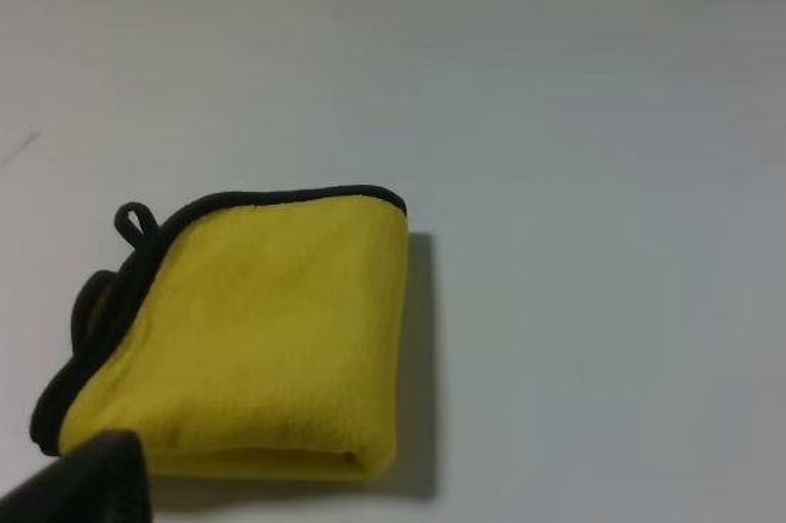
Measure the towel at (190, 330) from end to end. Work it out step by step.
Real span: about 15.5 cm
Edges: (73, 329), (401, 334)
Span in pixels = sqrt((401 - 73)^2 + (334 - 329)^2) = 328 px
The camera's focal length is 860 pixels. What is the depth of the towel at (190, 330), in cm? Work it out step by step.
Distance = focal length * real span / span in pixels = 860 * 15.5 / 328 = 40.6 cm
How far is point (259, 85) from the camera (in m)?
0.574
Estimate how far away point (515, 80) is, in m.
0.569
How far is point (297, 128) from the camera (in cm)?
54.6
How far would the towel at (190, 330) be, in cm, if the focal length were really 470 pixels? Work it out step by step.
Distance = focal length * real span / span in pixels = 470 * 15.5 / 328 = 22.2 cm
